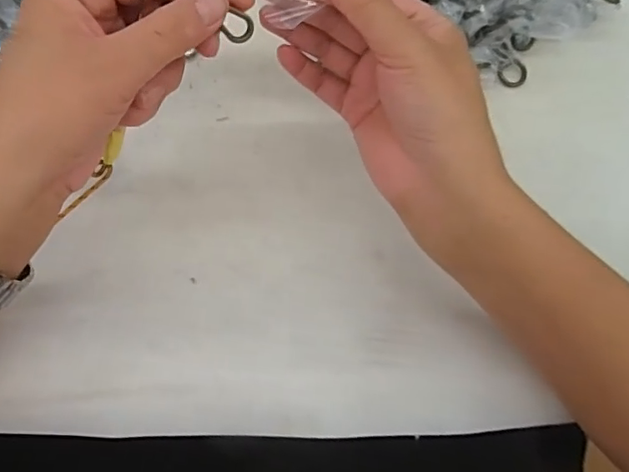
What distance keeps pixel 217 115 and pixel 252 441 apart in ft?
1.039

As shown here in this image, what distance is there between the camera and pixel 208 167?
0.351 meters

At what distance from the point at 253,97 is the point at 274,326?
165 millimetres

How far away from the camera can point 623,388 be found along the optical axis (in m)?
0.287

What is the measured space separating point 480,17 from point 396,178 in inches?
6.70

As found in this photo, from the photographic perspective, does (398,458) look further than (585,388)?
Yes

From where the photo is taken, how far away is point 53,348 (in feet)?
0.966

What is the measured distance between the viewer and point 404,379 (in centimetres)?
33.6

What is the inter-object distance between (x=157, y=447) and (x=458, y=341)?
297 mm

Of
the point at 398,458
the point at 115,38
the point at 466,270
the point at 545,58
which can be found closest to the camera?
the point at 115,38

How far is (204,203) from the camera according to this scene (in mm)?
343

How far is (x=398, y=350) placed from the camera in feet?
1.114

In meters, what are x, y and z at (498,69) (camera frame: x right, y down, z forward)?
(0.132, -0.125, 0.396)

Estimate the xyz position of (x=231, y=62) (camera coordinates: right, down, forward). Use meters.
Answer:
(-0.064, -0.133, 0.374)

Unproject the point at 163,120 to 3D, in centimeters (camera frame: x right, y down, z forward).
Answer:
(-11.1, -8.4, 35.3)

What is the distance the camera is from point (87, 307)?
30.5 cm

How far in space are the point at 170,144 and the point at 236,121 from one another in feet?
0.168

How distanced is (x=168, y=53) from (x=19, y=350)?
0.643 ft

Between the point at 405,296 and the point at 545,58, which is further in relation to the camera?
the point at 545,58

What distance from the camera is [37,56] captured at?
0.196 metres

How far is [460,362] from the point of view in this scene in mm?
338

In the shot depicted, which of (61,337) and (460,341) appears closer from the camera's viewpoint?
(61,337)

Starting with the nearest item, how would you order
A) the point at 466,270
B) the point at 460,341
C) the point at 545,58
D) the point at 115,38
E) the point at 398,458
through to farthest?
the point at 115,38 < the point at 466,270 < the point at 460,341 < the point at 545,58 < the point at 398,458
